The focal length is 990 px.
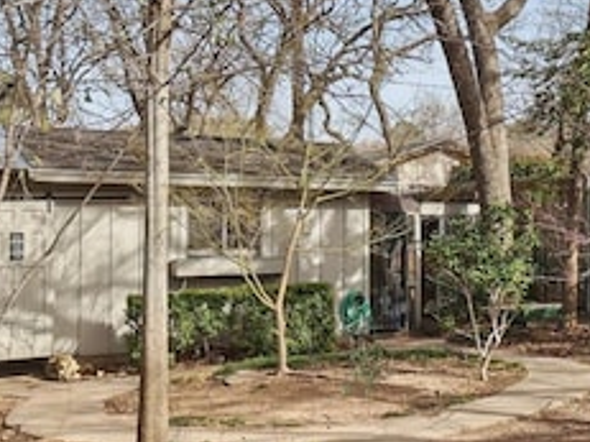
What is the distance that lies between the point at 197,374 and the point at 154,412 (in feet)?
20.3

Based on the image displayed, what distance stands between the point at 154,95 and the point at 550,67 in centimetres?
1037

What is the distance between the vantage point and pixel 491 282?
11207 mm

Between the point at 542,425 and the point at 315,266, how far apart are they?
24.0 ft

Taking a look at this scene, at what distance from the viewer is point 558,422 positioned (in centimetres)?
756

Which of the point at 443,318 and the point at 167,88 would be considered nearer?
the point at 167,88

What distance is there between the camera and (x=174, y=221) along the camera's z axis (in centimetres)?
1394

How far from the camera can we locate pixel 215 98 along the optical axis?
36.4 feet

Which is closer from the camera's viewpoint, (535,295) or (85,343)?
(85,343)

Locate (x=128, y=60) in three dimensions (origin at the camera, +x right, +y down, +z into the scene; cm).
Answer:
(-97, -97, 623)

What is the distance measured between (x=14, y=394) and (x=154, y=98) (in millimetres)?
6621

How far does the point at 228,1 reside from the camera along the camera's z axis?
615cm

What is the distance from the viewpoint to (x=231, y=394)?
33.4 ft

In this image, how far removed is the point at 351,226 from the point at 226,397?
17.7 feet

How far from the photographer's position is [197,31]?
20.5ft

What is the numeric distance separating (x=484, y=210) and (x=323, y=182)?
2.23 m

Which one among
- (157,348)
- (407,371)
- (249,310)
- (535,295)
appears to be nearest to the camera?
(157,348)

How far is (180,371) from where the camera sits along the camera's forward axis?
39.8ft

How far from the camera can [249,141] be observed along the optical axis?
14.1m

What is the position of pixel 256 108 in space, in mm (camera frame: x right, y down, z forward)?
(-607, -1909, 17198)

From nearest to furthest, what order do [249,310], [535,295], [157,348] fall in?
[157,348]
[249,310]
[535,295]

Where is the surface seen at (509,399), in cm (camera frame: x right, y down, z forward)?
(194, 163, 889)

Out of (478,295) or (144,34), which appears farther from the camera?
(478,295)
